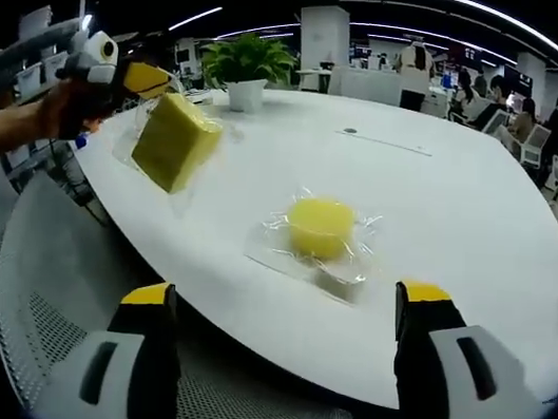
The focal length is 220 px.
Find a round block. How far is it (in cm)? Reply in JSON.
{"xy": [319, 226], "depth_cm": 24.3}
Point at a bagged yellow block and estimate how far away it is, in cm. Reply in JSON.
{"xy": [174, 138], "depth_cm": 18.4}
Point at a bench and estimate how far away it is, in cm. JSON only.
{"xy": [454, 213], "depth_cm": 30.3}
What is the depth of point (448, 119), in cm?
218.4
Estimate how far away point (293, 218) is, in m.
0.258
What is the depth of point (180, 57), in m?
4.634
